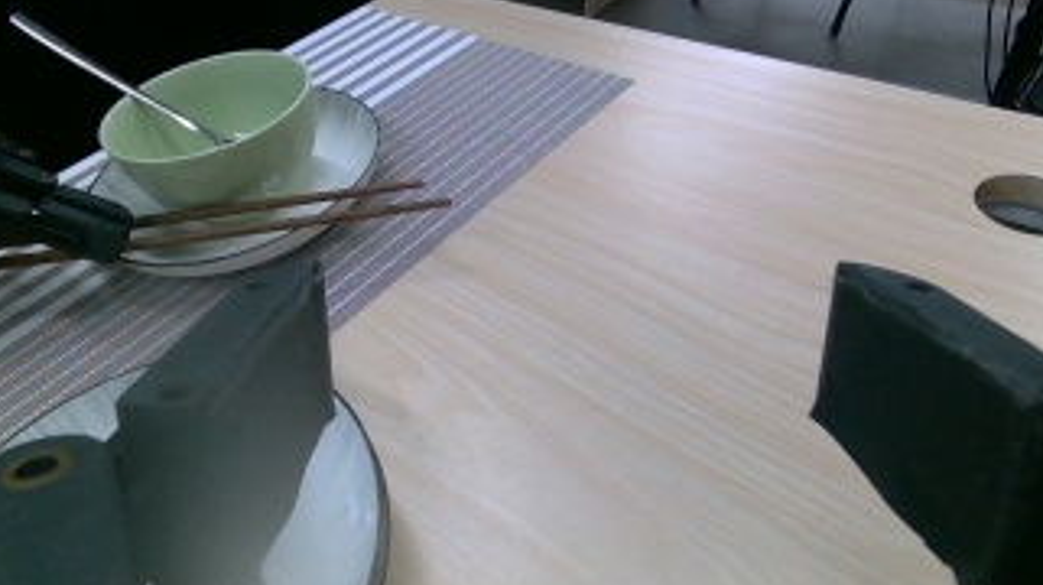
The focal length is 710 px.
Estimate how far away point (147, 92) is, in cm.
42.7
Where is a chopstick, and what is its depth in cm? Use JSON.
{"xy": [414, 206], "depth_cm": 42.0}
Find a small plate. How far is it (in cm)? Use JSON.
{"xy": [349, 121], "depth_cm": 46.2}
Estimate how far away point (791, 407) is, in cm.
29.1
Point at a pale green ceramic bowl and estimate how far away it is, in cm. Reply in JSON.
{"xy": [242, 89], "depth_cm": 44.8}
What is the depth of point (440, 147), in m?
0.469
